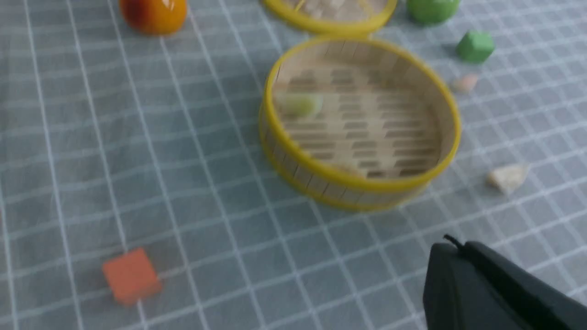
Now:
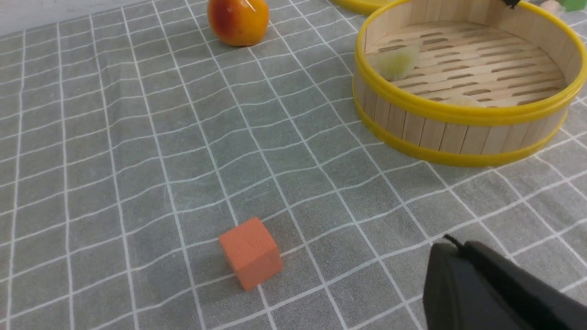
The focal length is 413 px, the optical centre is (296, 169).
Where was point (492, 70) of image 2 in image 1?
[385, 124]
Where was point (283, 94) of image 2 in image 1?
[190, 102]
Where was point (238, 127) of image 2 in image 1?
[136, 134]
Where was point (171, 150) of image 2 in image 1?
[62, 148]
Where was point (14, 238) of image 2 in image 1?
out of view
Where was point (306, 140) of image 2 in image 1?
[205, 160]
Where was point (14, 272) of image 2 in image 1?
out of view
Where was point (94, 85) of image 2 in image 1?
out of view
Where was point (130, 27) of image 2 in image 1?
out of view
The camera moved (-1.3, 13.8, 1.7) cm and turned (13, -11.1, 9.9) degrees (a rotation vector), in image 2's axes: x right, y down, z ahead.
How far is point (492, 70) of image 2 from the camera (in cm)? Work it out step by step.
In image 1: (385, 124)
Lens distortion: small
Without the rotation = (385, 124) rotated by (-13, 11.1, -9.9) degrees = (471, 195)
Disparity in y = 195 − 70 = 125 px
Pixels from centre = 195 − 169 = 26 px
Depth = (focal length × move down − pixels from centre × move ahead) ÷ disparity = (413 × 13.8 − 26 × 1.7) ÷ 125 = (5699.4 − 44.2) ÷ 125 = 5655.2 ÷ 125 = 45.2 cm
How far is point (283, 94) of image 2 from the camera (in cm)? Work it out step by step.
In image 1: (190, 102)
Lens distortion: small
Without the rotation = (190, 102) rotated by (-13, 11.1, -9.9) degrees = (271, 208)
Disparity in y = 208 − 94 = 114 px
Pixels from centre = 208 − 169 = 39 px
Depth = (focal length × move down − pixels from centre × move ahead) ÷ disparity = (413 × 13.8 − 39 × 1.7) ÷ 114 = (5699.4 − 66.3) ÷ 114 = 5633.1 ÷ 114 = 49.4 cm
